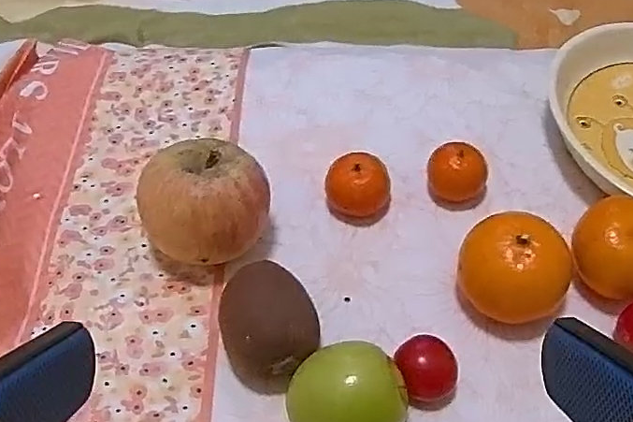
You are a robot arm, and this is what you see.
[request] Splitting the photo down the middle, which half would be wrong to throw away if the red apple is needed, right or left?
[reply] left
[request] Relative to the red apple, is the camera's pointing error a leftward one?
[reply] no
